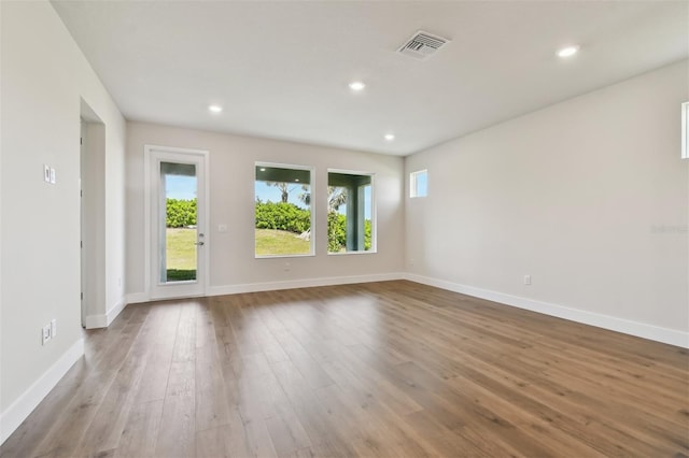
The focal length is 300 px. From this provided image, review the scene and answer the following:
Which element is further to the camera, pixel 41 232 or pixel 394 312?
pixel 394 312

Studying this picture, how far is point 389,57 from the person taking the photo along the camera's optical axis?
2846 millimetres

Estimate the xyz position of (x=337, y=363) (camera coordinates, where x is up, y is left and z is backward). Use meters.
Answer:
(-1.14, 0.06, -2.56)

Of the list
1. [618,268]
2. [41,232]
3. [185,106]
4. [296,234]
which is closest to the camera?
[41,232]

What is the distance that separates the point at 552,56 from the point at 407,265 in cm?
468

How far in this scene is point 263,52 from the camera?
2.75 m

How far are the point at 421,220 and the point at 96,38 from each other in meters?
5.51

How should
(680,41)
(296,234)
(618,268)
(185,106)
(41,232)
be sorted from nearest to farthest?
1. (41,232)
2. (680,41)
3. (618,268)
4. (185,106)
5. (296,234)

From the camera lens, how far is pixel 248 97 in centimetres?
372

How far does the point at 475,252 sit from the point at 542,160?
1723mm

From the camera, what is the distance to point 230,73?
10.3 ft

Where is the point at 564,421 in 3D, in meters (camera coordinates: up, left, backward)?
(-1.13, -1.29, -1.78)

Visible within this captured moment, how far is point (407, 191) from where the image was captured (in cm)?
682

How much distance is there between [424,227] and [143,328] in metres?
4.99

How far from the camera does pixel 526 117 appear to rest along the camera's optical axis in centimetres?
429

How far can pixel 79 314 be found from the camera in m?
2.67

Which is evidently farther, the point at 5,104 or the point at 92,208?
the point at 92,208

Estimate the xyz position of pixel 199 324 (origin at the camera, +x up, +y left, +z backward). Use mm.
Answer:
(-1139, 1731, -3633)

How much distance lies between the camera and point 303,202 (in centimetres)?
602

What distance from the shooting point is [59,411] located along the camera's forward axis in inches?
74.2

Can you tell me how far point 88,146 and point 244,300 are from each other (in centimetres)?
280

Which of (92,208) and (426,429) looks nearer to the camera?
(426,429)

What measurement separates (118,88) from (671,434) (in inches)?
216
